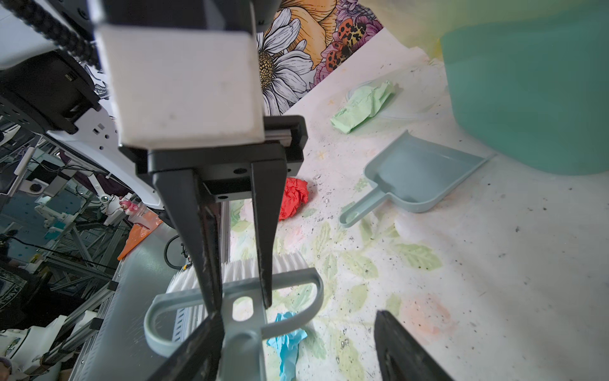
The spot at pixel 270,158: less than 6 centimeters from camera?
No
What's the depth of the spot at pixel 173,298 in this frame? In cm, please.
Roughly 13.3 centimeters
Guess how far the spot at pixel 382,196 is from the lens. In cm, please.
Roughly 31.6 centimeters
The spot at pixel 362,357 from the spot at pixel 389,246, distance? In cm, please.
Roughly 12.4 centimeters
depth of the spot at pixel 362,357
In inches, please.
Roughly 9.2 inches
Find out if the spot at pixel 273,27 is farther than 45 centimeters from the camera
Yes
